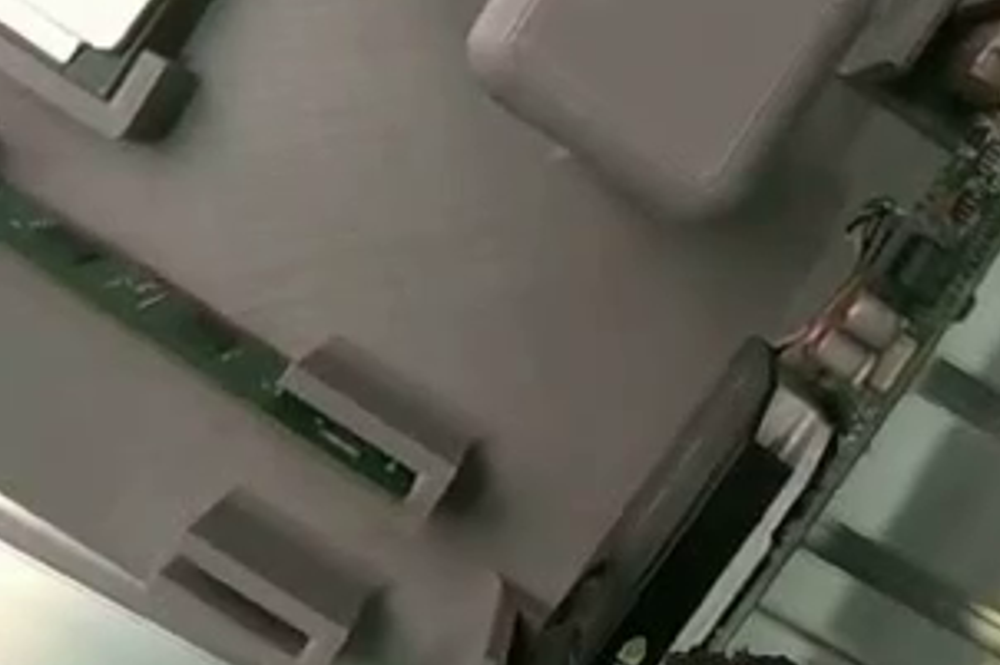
how wide the grey block at (253, 583) is? Answer in a sentence.
Edge to edge, the grey block at (253, 583) spans 0.034 m.
Work out how far the grey block at (253, 583) is from the camera's viewpoint. Answer in a sentence.
Measured from the camera, the grey block at (253, 583) is 0.234 m away.
